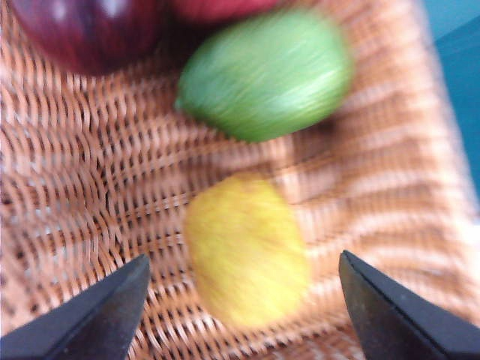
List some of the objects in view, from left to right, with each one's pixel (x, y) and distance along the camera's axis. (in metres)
red fruit: [88, 37], 0.144 m
wicker basket: [99, 173], 0.187 m
yellow fruit: [247, 248], 0.149 m
green fruit: [264, 77], 0.148 m

